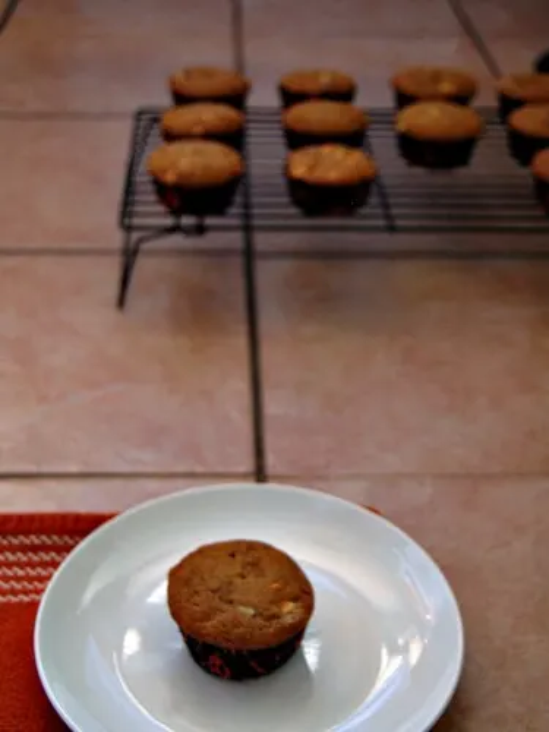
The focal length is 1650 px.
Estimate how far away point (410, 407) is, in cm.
111.0
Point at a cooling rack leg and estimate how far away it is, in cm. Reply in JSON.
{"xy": [126, 271], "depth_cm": 124.4}
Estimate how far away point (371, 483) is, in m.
1.03
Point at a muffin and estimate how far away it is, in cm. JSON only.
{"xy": [240, 608], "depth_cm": 81.2}
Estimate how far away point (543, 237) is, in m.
1.36
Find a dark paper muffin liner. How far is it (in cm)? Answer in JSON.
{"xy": [240, 659], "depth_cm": 80.8}
